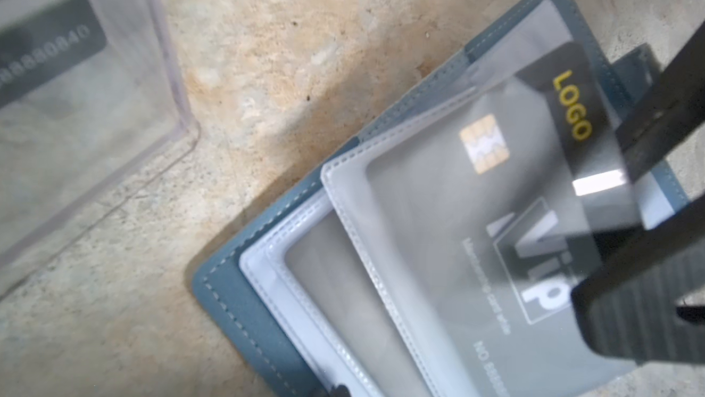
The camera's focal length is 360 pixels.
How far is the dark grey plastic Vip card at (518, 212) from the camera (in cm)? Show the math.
True size ≈ 7.8 cm
Opposite edges: (469, 102), (596, 385)
Size in pixels = √((596 - 469)² + (385 - 102)²) = 310 px
Depth = focal length · true size / size in pixels = 360 · 7.8 / 310 = 9.1 cm
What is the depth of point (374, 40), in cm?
12.0
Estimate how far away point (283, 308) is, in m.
0.090
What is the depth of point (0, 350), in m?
0.073
